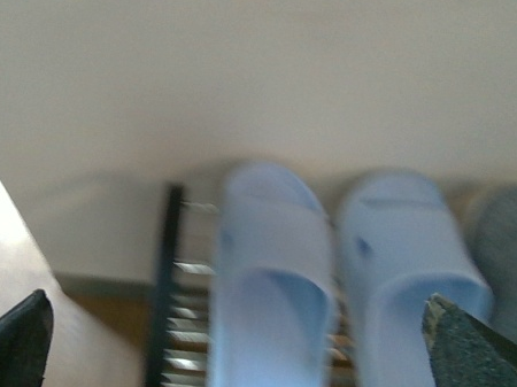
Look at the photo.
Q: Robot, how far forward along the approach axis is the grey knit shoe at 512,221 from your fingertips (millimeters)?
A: 238 millimeters
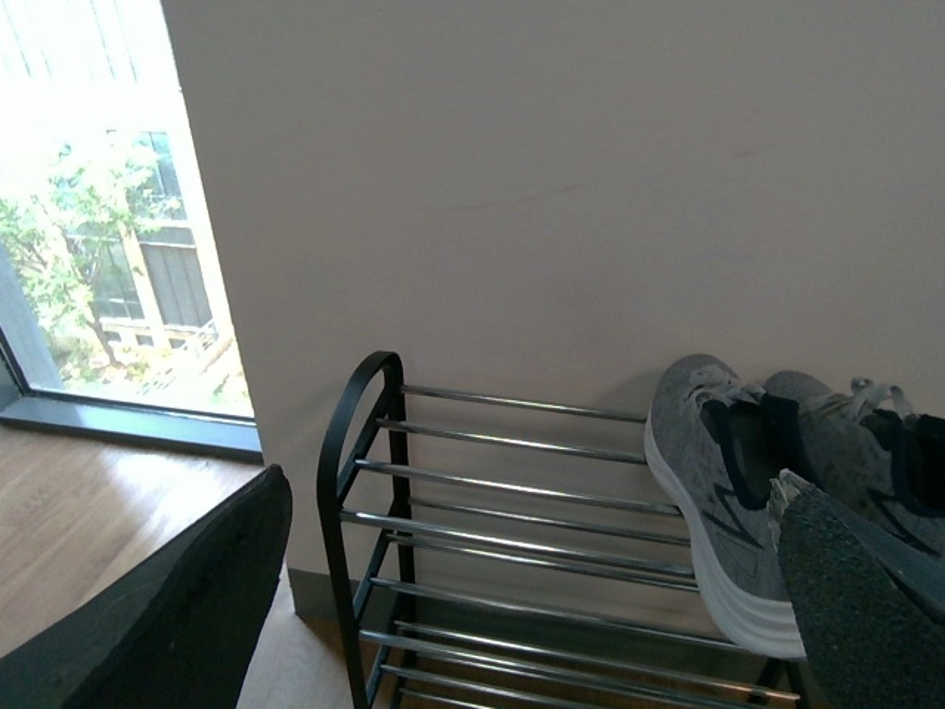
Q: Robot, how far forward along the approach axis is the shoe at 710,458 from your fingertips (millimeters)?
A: 222 millimeters
